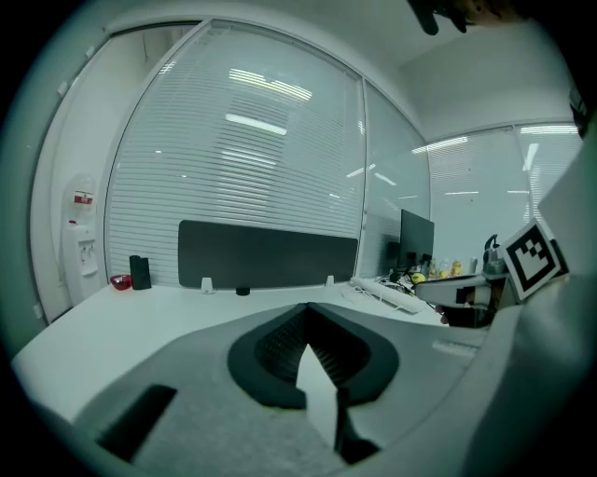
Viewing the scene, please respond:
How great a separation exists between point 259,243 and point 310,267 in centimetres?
24.6

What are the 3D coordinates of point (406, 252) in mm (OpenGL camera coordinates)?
(659, -102, -760)

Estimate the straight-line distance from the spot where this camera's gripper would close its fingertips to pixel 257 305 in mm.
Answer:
395

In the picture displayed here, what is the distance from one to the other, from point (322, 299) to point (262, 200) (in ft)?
1.488

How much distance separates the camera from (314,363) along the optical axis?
0.226 meters

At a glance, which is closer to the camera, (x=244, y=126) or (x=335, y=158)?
(x=244, y=126)

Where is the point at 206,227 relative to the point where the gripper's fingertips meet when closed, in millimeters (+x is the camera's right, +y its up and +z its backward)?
(-330, 81, -316)

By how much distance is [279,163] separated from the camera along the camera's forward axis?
0.543 m

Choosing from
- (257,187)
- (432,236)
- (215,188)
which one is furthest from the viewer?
(432,236)

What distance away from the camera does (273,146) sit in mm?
525

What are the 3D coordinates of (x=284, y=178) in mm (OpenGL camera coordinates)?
(-71, 240, -558)

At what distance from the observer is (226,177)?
46.2 centimetres

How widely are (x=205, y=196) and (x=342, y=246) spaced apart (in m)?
0.631

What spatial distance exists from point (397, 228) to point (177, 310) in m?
1.311

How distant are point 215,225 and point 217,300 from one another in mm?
253

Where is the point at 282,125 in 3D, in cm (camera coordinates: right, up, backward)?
(-8.5, 49.4, -52.8)

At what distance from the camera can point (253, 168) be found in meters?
0.501

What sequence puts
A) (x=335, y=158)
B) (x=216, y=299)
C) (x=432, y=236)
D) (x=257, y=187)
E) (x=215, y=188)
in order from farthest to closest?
(x=432, y=236) > (x=335, y=158) > (x=257, y=187) > (x=215, y=188) > (x=216, y=299)

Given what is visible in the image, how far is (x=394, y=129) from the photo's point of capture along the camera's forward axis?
0.902 metres

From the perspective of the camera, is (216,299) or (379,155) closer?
(216,299)

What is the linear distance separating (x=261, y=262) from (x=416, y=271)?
3.906 feet

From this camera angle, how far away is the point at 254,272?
0.510 metres

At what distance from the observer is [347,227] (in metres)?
0.729

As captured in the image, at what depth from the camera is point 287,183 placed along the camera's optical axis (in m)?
0.567

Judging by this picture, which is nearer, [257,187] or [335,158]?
[257,187]

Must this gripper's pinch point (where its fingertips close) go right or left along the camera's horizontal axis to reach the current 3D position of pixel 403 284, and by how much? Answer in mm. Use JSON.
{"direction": "right", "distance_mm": 545}

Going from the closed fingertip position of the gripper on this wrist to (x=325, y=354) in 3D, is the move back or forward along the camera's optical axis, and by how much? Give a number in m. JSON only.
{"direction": "back", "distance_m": 0.027}
